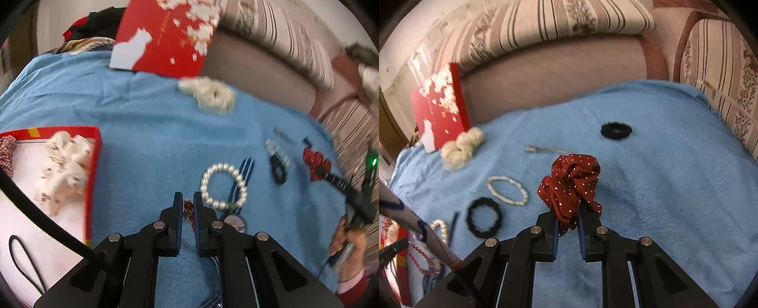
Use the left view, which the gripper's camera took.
Can you tell me which is farther away, the blue cloth seen at (147, 151) or the dark hair clip seen at (278, 161)? Answer in a sentence.
Answer:
The dark hair clip, it's more distant.
How far from the red box lid seen at (165, 35) is the white floral scrunchie seen at (63, 165)? Tell me briefly.
Answer:
Around 33.5 centimeters, point to point.
Seen from the camera, which is farther off, the open red box seen at (93, 165) or the cream fluffy scrunchie seen at (208, 94)? Answer in a sentence.
Answer:
The cream fluffy scrunchie lies farther out.
